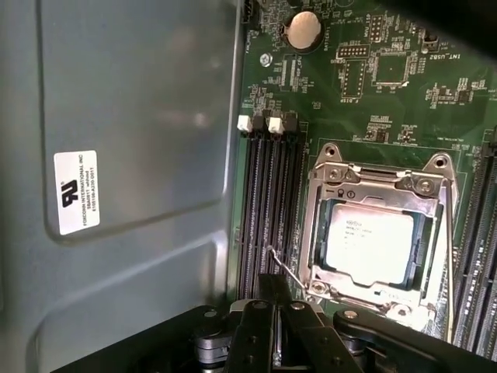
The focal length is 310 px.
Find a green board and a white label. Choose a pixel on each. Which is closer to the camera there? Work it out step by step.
Green board: pixel (396, 102), depth ≈ 15.9 cm
White label: pixel (76, 179), depth ≈ 11.2 cm
Depths: 11.2 < 15.9
Closer to the camera: white label
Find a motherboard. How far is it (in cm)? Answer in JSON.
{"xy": [345, 75], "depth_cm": 16.9}
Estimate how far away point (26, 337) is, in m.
0.105
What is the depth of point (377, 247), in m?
0.165
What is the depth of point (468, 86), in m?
0.144
